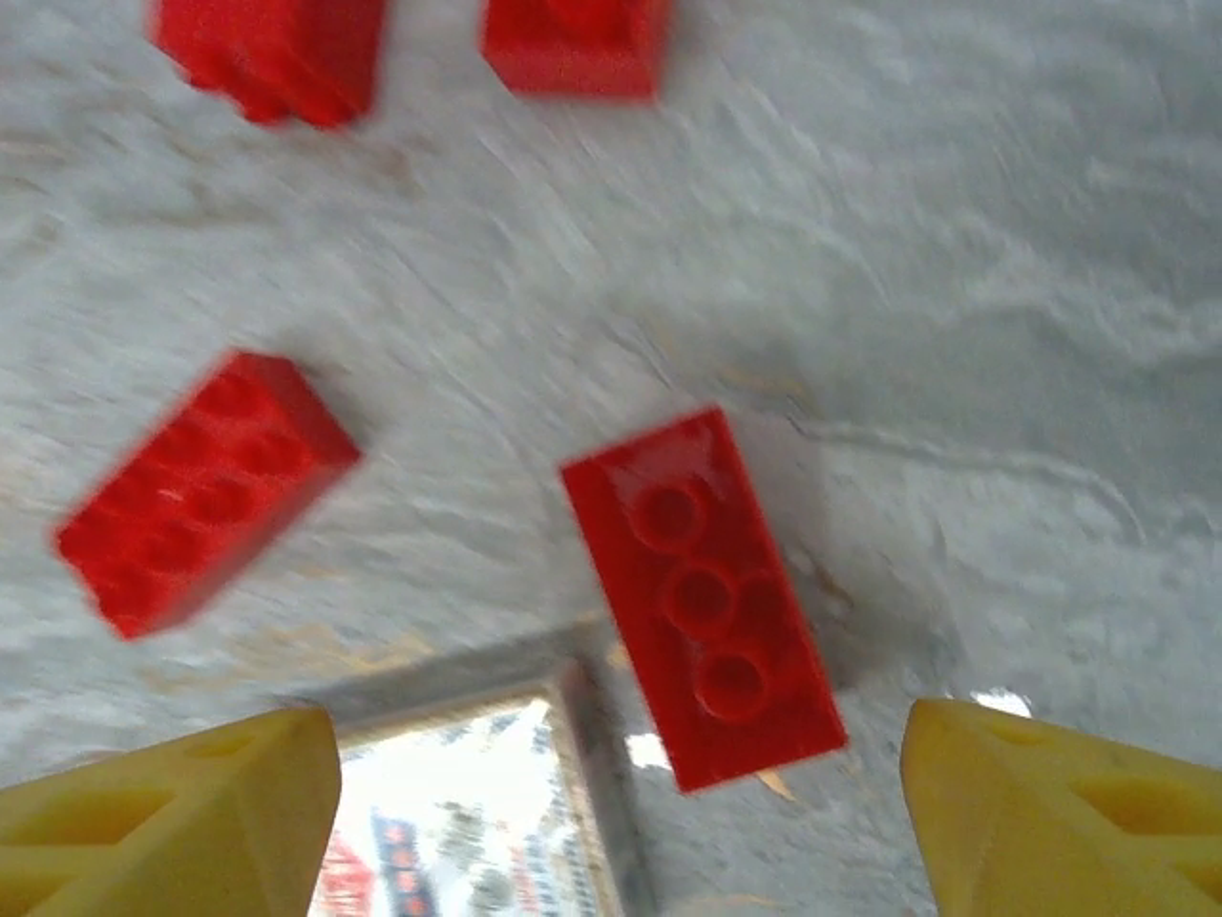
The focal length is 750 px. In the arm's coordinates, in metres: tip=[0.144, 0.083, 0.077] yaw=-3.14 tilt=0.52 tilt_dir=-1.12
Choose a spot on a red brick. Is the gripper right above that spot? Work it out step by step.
Red brick: pixel (697, 595)
Spot straight below the gripper: (677, 658)
Gap right in the picture ≈ 0.003 m
Gap up in the picture ≈ 0.011 m
Picture right, in the arm's axes = (cos(yaw), sin(yaw)) = (cos(-3.14), sin(-3.14)) = (-1.000, -0.002)
Picture up, in the arm's axes = (-sin(yaw), cos(yaw)) = (0.002, -1.000)
Move = gap right · picture right + gap up · picture up = 0.003 · (-1.000, -0.002) + 0.011 · (0.002, -1.000) = (-0.003, -0.011) m
Goal = tip + move = (0.144, 0.083) + (-0.003, -0.011) = (0.141, 0.072) m
Distance to move = √((-0.003)² + (-0.011)²) = 0.011 m
Lined up (within 0.02 m)? 0.011 < 0.02, so yes
